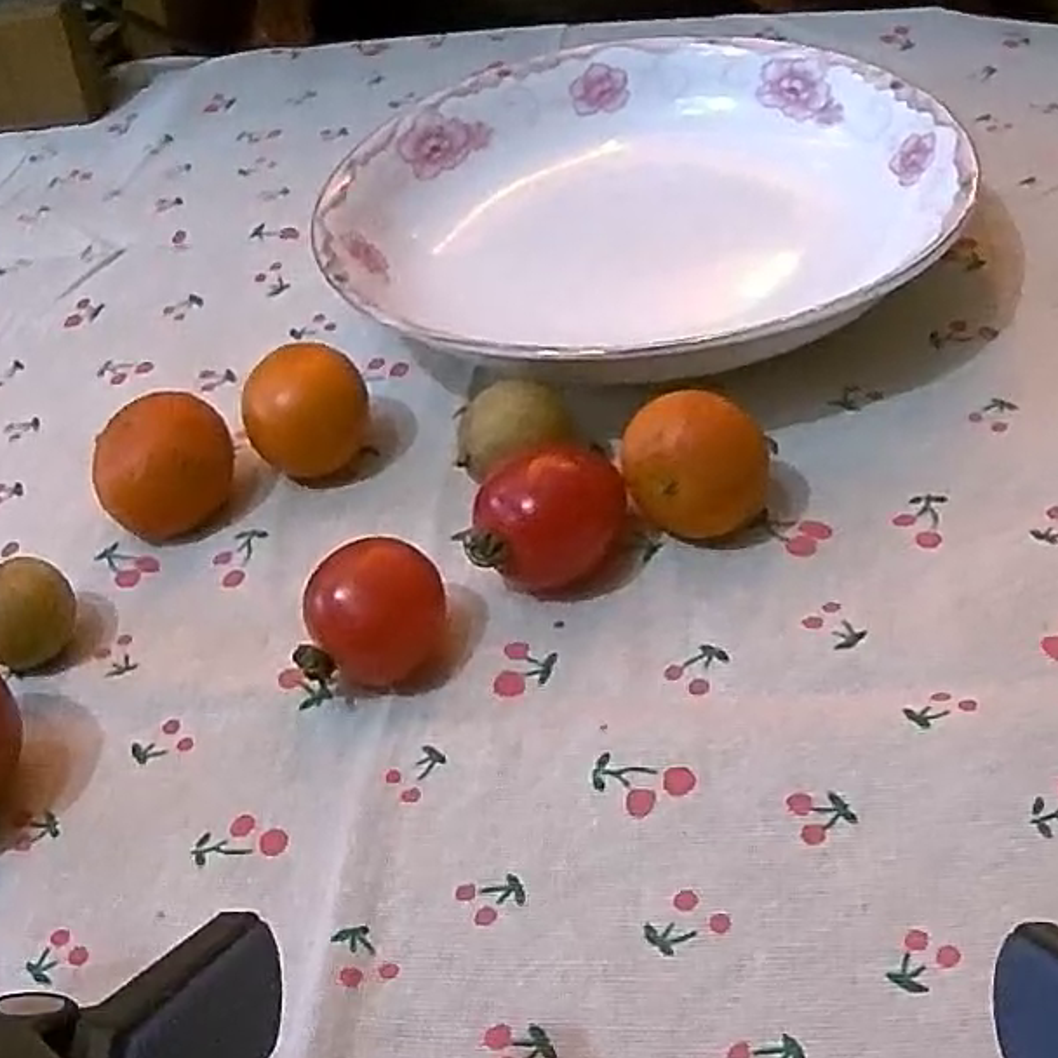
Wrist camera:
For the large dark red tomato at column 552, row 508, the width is 3.2 cm.
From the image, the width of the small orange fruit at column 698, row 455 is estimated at 3.2 cm.
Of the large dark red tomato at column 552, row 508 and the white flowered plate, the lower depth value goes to the large dark red tomato.
